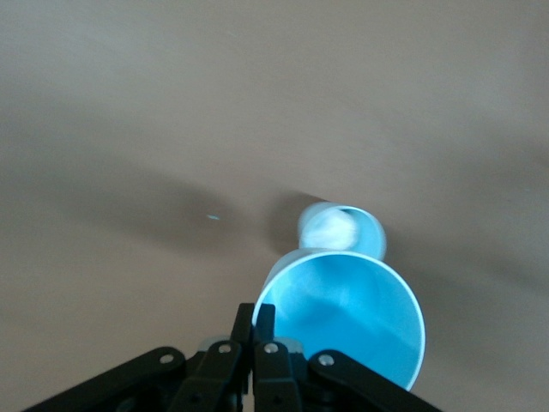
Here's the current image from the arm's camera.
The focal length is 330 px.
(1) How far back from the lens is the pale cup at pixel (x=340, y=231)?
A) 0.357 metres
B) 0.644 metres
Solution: A
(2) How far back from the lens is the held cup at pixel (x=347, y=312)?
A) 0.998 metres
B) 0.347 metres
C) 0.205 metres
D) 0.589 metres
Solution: C
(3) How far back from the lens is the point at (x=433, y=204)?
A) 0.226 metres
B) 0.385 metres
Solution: B
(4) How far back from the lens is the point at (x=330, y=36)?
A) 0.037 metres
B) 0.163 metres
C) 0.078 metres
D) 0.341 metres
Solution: D
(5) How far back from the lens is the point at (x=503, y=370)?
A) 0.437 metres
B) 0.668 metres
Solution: A
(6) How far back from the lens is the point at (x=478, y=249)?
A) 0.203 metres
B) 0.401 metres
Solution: B
